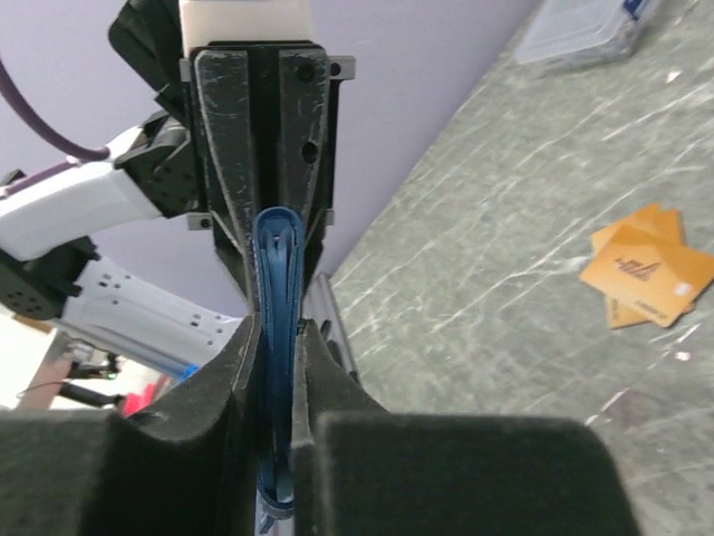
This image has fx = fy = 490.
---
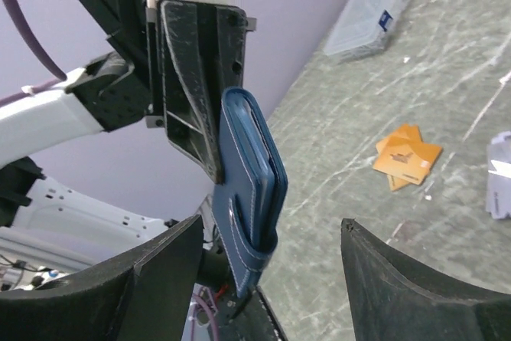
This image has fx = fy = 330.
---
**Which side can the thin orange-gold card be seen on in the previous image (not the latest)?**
right

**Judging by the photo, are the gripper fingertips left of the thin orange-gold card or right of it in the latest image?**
left

